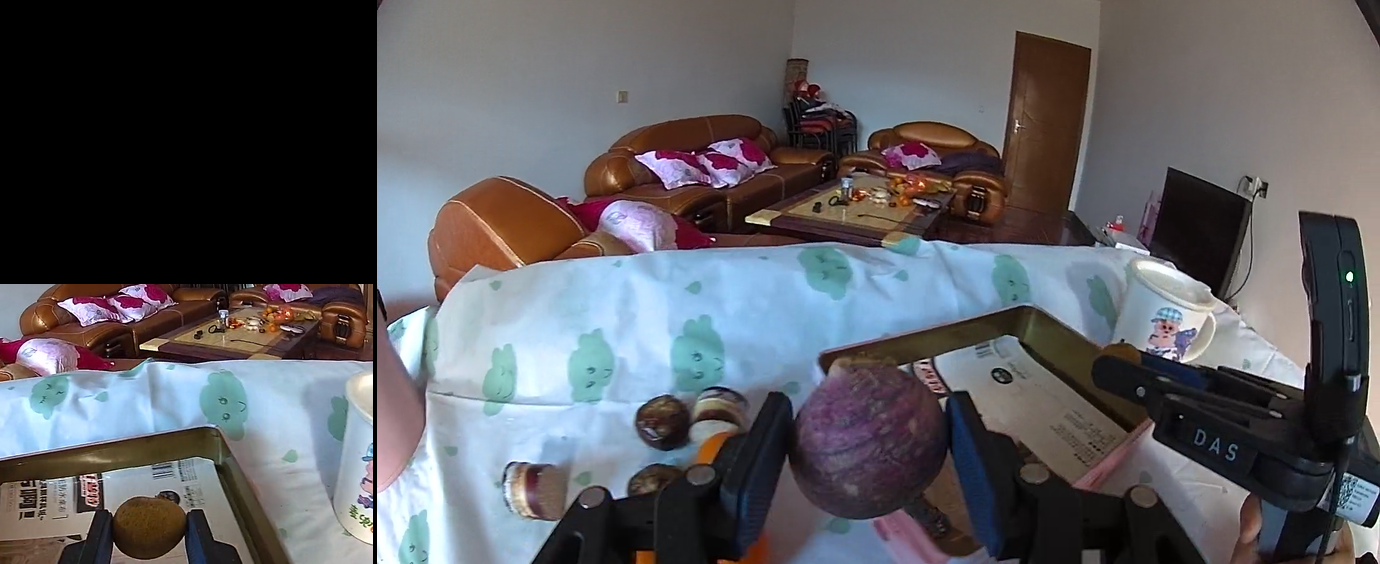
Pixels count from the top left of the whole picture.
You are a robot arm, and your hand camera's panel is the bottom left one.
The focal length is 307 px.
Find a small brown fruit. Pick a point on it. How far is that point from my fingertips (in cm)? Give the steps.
Where the fingertips would meet: at (149, 524), depth ≈ 12.9 cm
Small brown fruit: at (149, 528), depth ≈ 10.8 cm
Ahead = object depth − fingertip depth = 10.8 − 12.9 = -2.1 cm
Right of the fingertips ≈ 0.0 cm
Down from the fingertips ≈ -0.4 cm
Total distance = √(ahead² + right² + down²) = √((-2.1)² + 0.0² + (-0.4)²) = 2.1 cm
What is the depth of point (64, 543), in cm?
21.0
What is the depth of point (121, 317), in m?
2.394
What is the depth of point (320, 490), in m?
0.218
